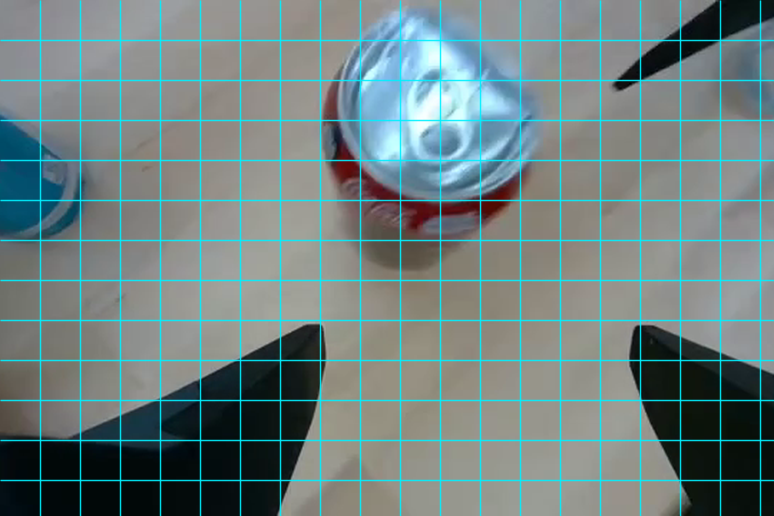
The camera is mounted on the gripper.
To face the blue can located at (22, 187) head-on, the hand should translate 178 mm to the left and 21 mm up.
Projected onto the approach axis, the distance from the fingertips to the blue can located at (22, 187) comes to 89 mm.
